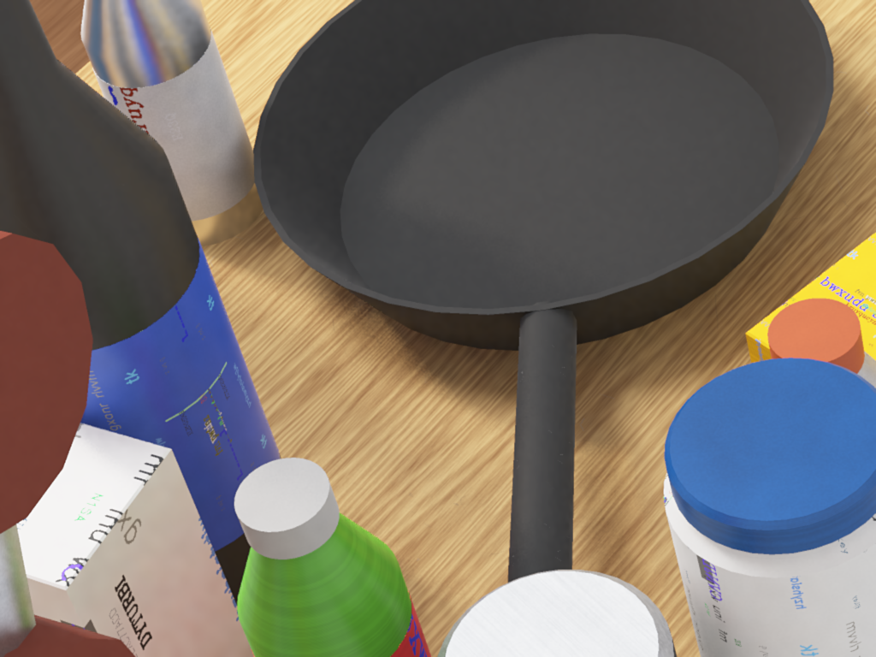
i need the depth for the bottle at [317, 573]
846 mm
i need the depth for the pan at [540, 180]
1147 mm
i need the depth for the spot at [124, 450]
922 mm
